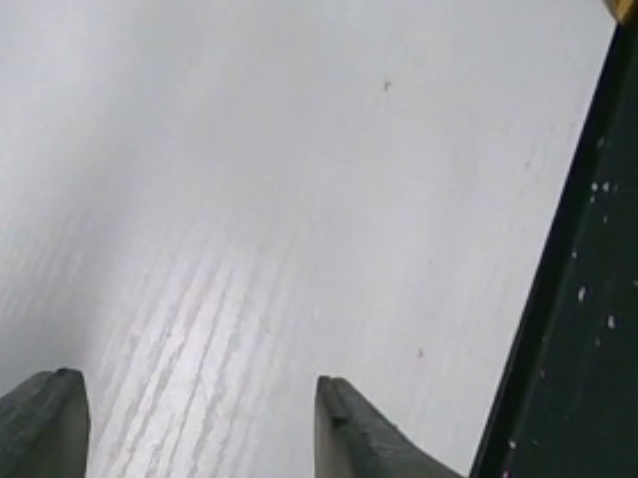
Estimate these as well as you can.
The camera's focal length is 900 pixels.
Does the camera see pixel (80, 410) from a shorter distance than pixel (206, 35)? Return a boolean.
True
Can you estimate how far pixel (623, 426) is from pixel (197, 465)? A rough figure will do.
6 inches.
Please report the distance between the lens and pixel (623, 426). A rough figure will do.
12 inches.
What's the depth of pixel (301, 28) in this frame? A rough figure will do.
11 inches.
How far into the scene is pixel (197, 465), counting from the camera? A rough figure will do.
10 inches.
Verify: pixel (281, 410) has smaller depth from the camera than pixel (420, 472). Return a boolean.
False
